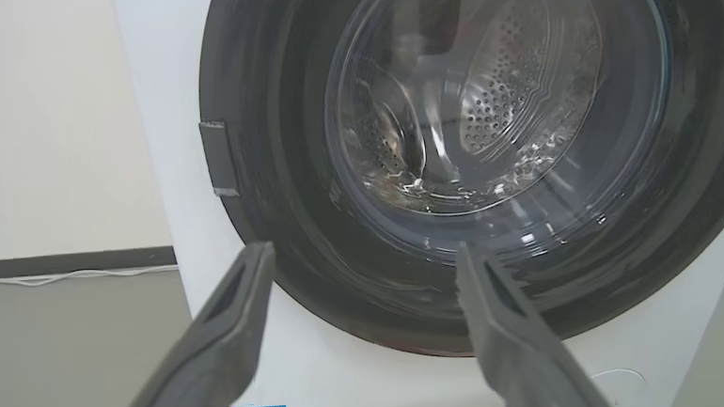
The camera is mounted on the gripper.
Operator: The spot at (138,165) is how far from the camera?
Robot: That's 103.0 cm.
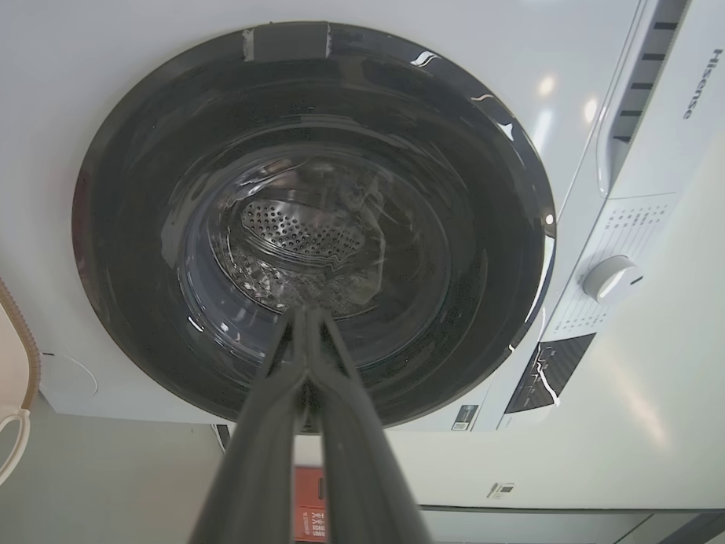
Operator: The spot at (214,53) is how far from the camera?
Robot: That's 28.7 cm.
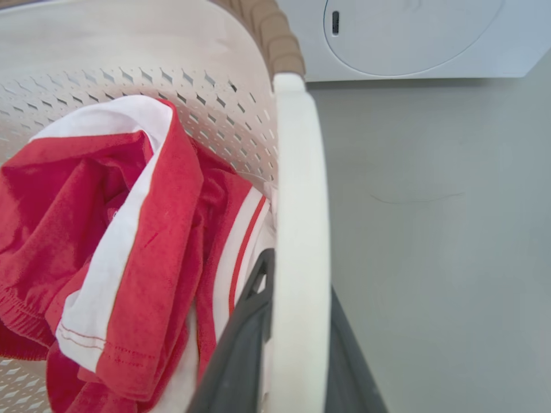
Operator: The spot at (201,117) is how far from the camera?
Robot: That's 18.7 cm.
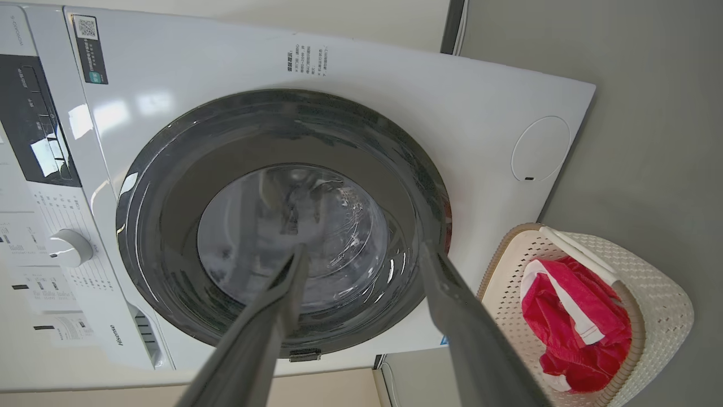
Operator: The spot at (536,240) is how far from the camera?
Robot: That's 42.5 cm.
